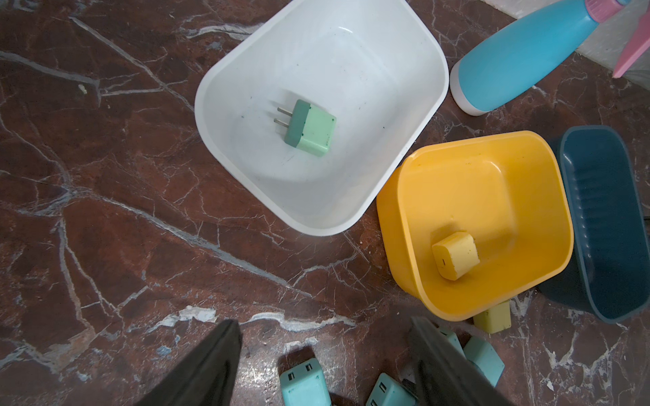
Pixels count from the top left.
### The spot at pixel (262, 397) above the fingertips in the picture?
no

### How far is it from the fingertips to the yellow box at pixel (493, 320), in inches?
roughly 11.6 in

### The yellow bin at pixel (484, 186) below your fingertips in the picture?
no

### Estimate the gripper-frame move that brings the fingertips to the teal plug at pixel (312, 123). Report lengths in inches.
0.5 in to the left, 2.0 in up, 7.0 in forward

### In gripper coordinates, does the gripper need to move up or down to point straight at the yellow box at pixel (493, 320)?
down

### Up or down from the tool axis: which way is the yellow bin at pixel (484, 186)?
down

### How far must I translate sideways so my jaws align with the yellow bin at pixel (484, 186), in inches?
9.2 in to the right

